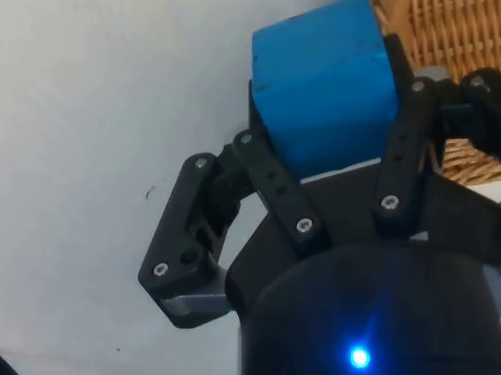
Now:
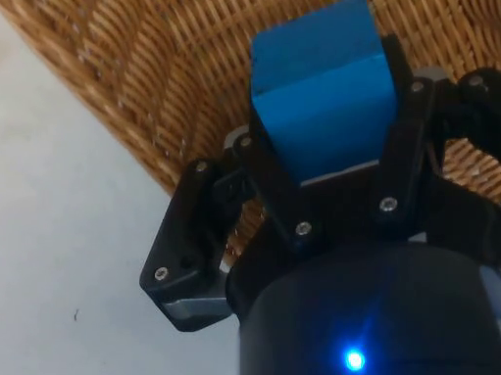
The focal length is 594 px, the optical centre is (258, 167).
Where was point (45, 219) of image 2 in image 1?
[173, 77]
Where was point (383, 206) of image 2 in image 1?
moved
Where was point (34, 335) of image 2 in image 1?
[96, 206]
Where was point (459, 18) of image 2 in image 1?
out of view
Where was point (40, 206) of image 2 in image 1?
[176, 60]
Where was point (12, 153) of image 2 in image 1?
out of view
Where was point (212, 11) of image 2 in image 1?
out of view
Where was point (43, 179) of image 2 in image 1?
[193, 32]
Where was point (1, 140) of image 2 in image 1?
out of view
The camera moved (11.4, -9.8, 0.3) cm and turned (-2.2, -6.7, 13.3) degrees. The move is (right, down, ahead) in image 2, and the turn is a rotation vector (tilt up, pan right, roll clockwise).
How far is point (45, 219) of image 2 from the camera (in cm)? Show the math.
In image 1: (173, 77)
Lens distortion: small
With the camera's turn undone = (173, 77) rotated by (2.2, 6.7, -13.3) degrees = (221, 69)
Parallax in x = 221 - 45 = 176 px
Pixels from centre = 221 - 258 = -37 px
Depth = (focal length * move right - pixels from centre * move ahead) / parallax = (594 * 11.4 - (-37) * 0.3) / 176 = (6771.6 - (-11.1)) / 176 = 6782.7 / 176 = 38.5 cm
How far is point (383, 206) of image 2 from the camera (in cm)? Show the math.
In image 1: it moved, so can't triangulate
Depth ~ 13.4 cm
